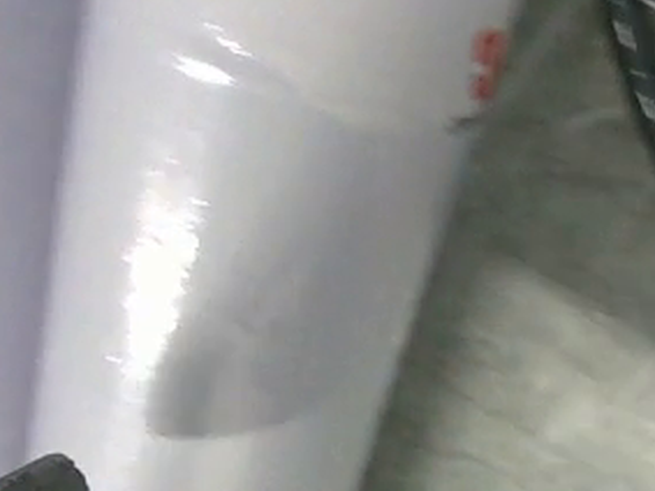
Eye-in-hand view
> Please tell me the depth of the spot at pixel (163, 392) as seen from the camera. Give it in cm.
Approx. 17.3 cm
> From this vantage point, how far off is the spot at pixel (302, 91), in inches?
Approx. 5.8 in
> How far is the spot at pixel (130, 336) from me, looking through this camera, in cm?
Approx. 17.1 cm
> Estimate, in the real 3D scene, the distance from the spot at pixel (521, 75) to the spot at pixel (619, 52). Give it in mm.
Approx. 23 mm
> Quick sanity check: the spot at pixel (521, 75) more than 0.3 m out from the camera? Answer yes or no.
No
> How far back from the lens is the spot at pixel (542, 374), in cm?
Approx. 18.5 cm
